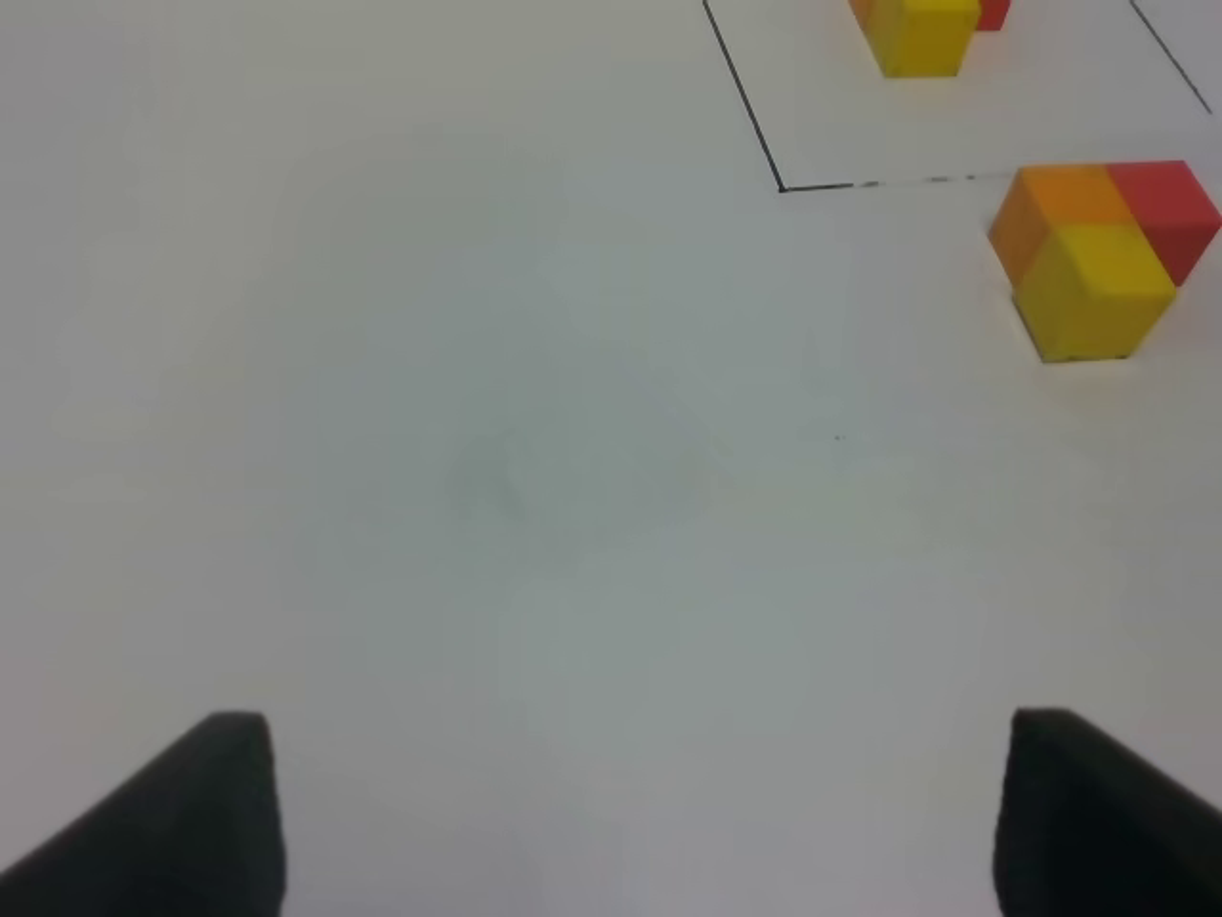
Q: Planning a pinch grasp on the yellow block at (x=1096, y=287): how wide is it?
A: 6.4cm
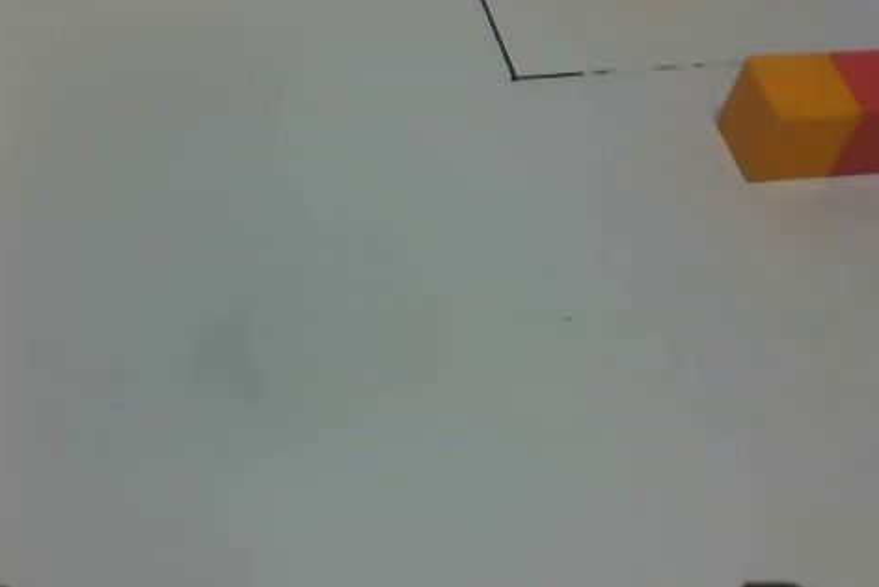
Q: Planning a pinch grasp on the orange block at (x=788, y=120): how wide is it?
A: 6.2cm
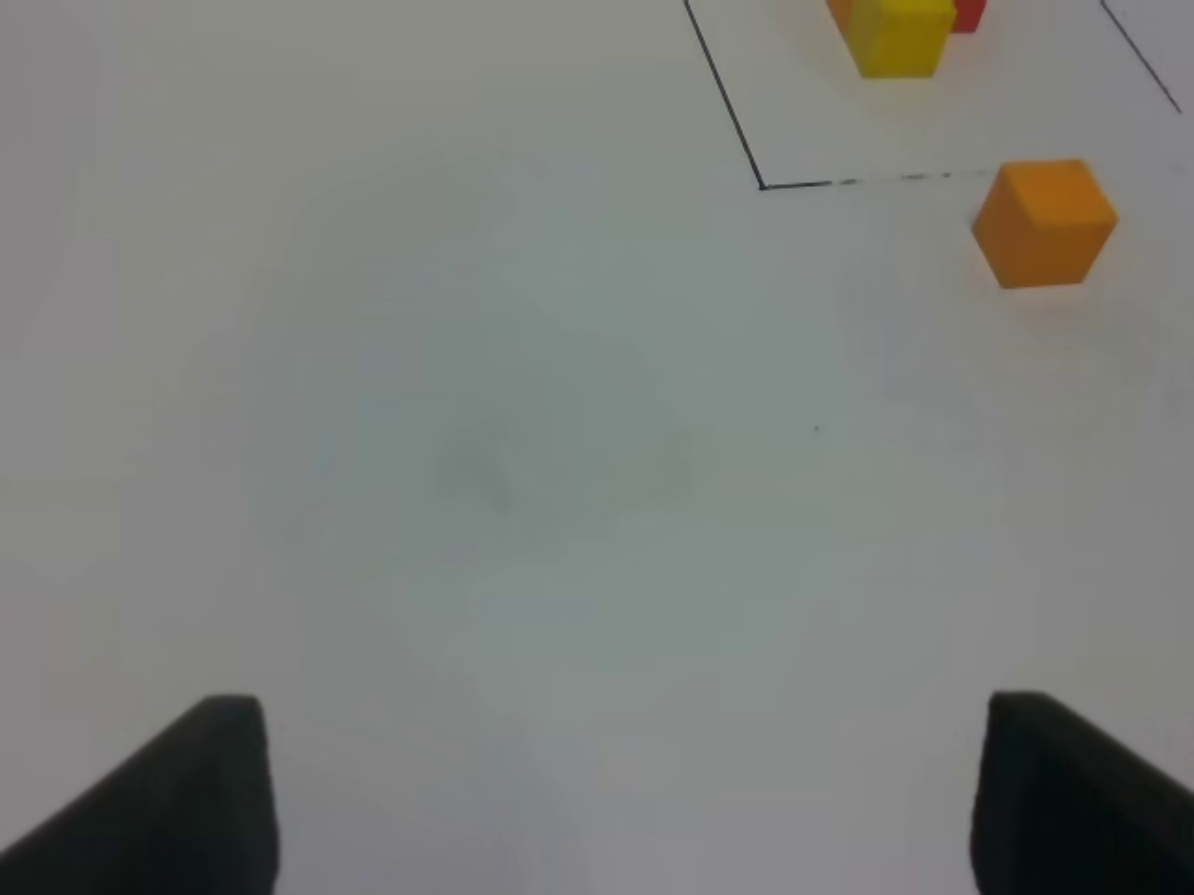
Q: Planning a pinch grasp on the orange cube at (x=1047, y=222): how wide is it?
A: 6.1cm
